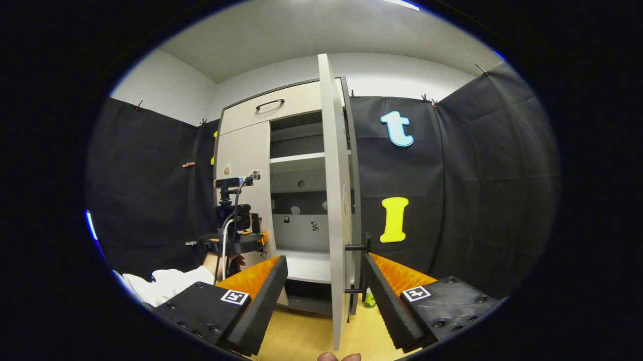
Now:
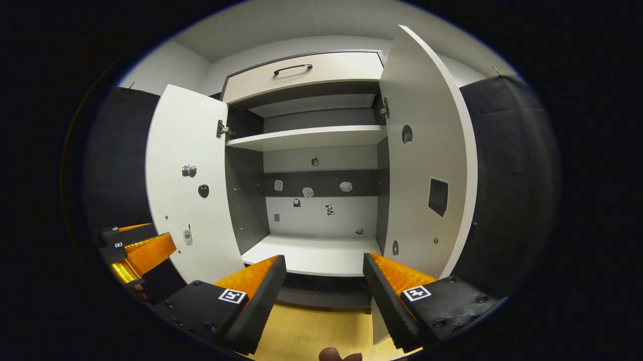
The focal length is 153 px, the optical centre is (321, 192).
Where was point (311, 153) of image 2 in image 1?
[298, 176]
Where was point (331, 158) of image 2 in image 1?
[314, 180]
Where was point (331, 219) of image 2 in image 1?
[315, 234]
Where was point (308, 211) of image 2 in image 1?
[296, 227]
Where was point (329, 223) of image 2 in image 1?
[314, 238]
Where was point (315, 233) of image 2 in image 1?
[303, 247]
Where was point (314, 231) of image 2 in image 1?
[302, 244]
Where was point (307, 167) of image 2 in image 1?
[294, 188]
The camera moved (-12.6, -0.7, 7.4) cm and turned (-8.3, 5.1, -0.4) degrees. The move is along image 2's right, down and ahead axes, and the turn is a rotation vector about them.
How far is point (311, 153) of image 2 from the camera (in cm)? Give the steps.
In image 1: (298, 176)
Lens distortion: too large to triangulate
Estimated depth ≈ 57.9 cm
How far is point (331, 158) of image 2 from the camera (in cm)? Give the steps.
In image 1: (314, 180)
Lens distortion: small
Without the rotation = (314, 180) rotated by (8.3, -5.1, 0.4) degrees = (300, 157)
Parallax in x = 300 - 331 = -31 px
Pixels from centre = 300 - 321 = -21 px
Depth = (focal length * move right - pixels from centre * move ahead) / parallax = (153 * (-12.6) - (-21) * 7.4) / (-31) = (-1927.8 - (-155.4)) / (-31) = -1772.4 / (-31) = 57.2 cm
